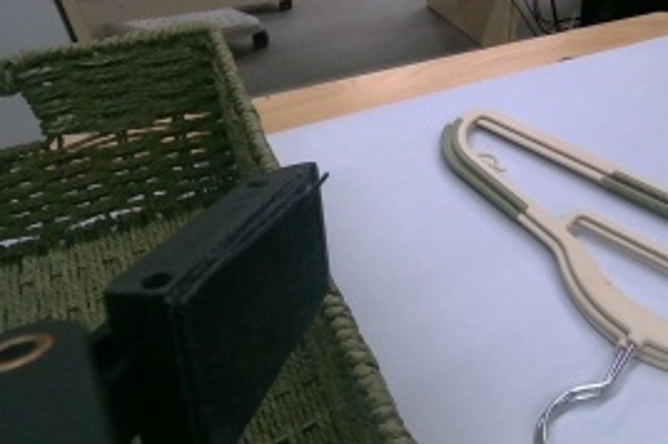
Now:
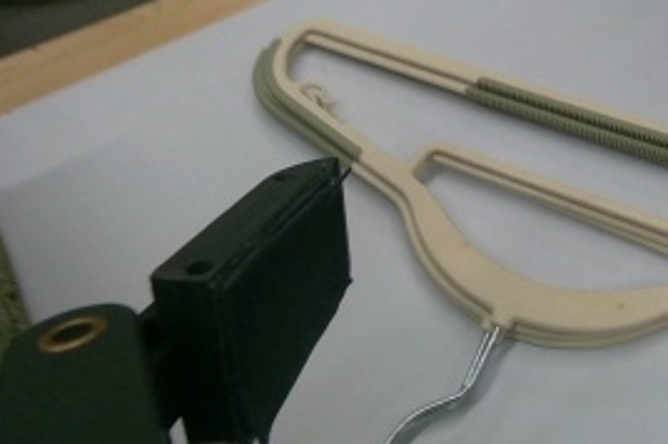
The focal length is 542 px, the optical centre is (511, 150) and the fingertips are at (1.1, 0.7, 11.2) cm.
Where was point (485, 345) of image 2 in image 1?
[621, 356]
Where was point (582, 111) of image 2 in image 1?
out of view
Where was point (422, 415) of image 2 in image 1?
[575, 393]
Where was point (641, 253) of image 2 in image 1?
out of view
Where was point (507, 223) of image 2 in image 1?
[632, 278]
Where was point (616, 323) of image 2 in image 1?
out of view
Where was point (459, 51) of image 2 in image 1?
[594, 151]
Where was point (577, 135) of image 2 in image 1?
out of view
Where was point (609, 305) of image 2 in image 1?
out of view
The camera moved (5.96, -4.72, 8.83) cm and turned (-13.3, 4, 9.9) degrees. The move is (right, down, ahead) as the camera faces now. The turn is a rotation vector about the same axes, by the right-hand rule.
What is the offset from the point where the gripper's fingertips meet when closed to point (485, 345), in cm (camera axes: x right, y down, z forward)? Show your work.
Same point in image 1: (621, 356)
Lens distortion: small
Corrected for the turn = (621, 356) rotated by (13.3, -4, -9.9) degrees = (598, 203)
Disparity in y = 203 - 345 = -142 px
Pixels from centre = 203 - 150 = 53 px
Depth = (focal length * move down - pixels from centre * move ahead) / disparity = (542 * (-4.72) - 53 * 8.83) / (-142) = (-2558.24 - 467.99) / (-142) = -3026.23 / (-142) = 21.3 cm
Right of the camera = (x - centre x) * depth / focal length = (485 - 511) * 21.3 / 542 = -1.0 cm
Down from the camera = (y - centre y) * depth / focal length = (345 - 150) * 21.3 / 542 = 7.7 cm
Offset = (right, down, depth) - fingertips = (-1.0, 7.7, 21.3) - (1.1, 0.7, 11.2) = (-2.1, 7.0, 10.1) cm
Between the fingers? no
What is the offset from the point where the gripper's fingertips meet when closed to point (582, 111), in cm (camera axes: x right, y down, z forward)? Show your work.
Same point in image 1: out of view, so can't triangulate
Estimated depth ≈ 29.8 cm
Right of the camera = (x - centre x) * depth / focal length = (582 - 511) * 29.8 / 542 = 3.9 cm
Down from the camera = (y - centre y) * depth / focal length = (111 - 150) * 29.8 / 542 = -2.1 cm
Offset = (right, down, depth) - fingertips = (3.9, -2.1, 29.8) - (1.1, 0.7, 11.2) = (2.8, -2.8, 18.6) cm
Between the fingers? no
